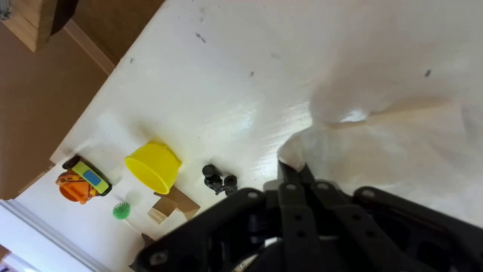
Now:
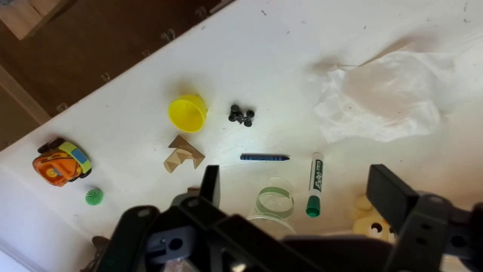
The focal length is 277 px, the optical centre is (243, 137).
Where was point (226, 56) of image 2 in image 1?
[176, 104]
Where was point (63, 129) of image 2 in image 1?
[78, 146]
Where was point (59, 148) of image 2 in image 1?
[73, 169]
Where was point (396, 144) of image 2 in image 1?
out of view
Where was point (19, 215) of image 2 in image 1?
[72, 213]
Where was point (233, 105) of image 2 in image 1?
[207, 166]
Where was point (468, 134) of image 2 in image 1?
out of view
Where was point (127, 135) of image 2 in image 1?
[123, 166]
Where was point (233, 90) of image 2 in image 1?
[202, 146]
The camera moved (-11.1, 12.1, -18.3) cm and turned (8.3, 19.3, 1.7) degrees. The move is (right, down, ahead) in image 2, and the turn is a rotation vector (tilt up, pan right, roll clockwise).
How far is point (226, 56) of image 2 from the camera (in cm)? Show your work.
Same point in image 1: (176, 104)
Lens distortion: small
Corrected for the turn = (176, 104) rotated by (-8.3, -19.3, -1.7) degrees = (64, 147)
Shift in x = 64 − 226 = -162 px
Pixels from centre = 64 − 243 = -179 px
Depth = (focal length × move right − pixels from centre × move ahead) ÷ shift = (277 × (-11.1) − (-179) × (-18.3)) ÷ (-162) = (-3074.7 − 3275.7) ÷ (-162) = -6350.4 ÷ (-162) = 39.2 cm
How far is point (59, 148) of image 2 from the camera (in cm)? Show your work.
Same point in image 1: (73, 169)
Lens distortion: small
Corrected for the turn = (73, 169) rotated by (-8.3, -19.3, -1.7) degrees = (-106, 239)
Shift in x = -106 − 59 = -165 px
Pixels from centre = -106 − 243 = -349 px
Depth = (focal length × move right − pixels from centre × move ahead) ÷ shift = (277 × (-11.1) − (-349) × (-18.3)) ÷ (-165) = (-3074.7 − 6386.7) ÷ (-165) = -9461.4 ÷ (-165) = 57.3 cm
